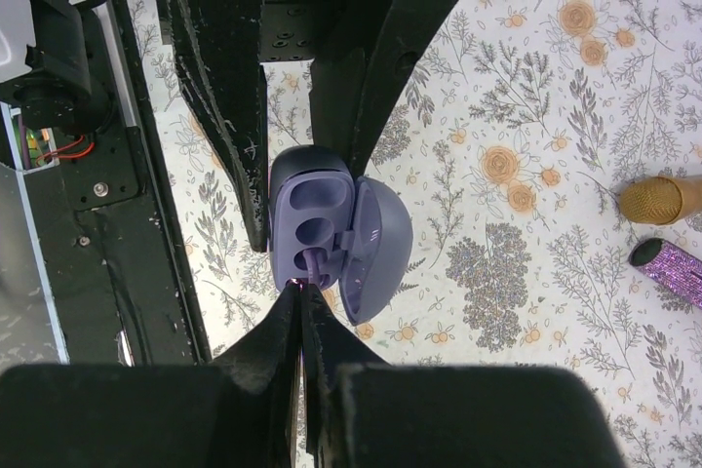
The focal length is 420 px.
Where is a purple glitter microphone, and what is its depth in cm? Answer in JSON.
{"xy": [677, 270], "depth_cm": 40.1}
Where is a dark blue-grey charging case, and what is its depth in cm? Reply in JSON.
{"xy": [337, 214], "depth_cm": 14.3}
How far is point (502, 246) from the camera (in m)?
0.433
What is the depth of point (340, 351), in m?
0.085
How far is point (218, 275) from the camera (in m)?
0.423
